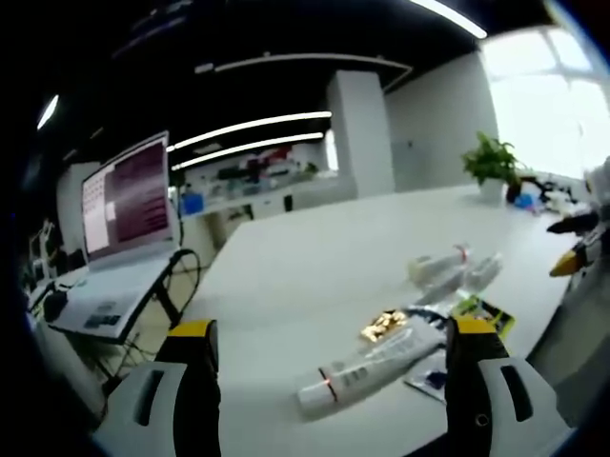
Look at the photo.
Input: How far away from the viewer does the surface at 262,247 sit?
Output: Estimated at 0.66 m.
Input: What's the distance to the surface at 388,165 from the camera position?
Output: Its depth is about 2.80 m.
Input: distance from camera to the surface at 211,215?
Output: Its depth is about 2.68 m.
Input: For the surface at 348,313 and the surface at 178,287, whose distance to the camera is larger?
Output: The surface at 178,287 is further away.
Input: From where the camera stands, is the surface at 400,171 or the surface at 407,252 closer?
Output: The surface at 407,252 is the nearer one.
